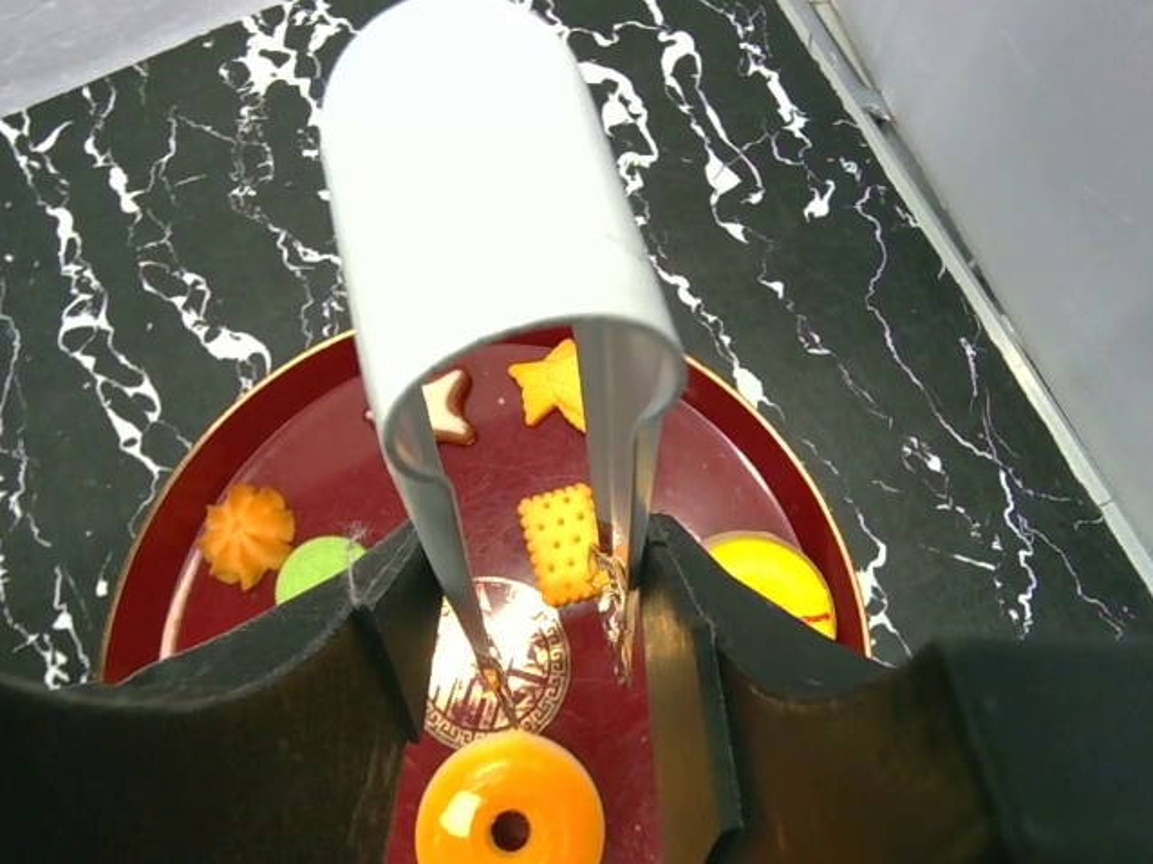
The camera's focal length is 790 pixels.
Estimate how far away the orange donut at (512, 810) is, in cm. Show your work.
Physical size ≈ 6.3 cm
Edges: (423, 797), (597, 797)
Size in pixels = 597 - 423 = 174 px
Distance = focal length × physical size / size in pixels = 790 × 6.3 / 174 = 28.6 cm
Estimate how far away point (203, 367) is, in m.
0.366
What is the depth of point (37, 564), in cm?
34.6
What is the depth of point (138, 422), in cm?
36.0
